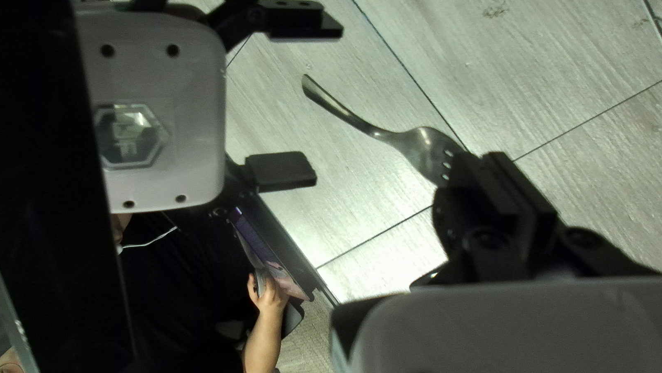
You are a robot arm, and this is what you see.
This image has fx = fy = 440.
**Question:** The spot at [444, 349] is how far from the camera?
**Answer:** 0.075 metres.

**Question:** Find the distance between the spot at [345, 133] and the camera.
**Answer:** 0.561 metres.

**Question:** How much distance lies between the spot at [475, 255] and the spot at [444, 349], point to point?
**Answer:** 0.045 metres.

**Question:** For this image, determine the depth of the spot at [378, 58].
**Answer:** 0.498 metres.

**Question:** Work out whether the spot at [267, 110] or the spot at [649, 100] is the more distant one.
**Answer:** The spot at [267, 110].

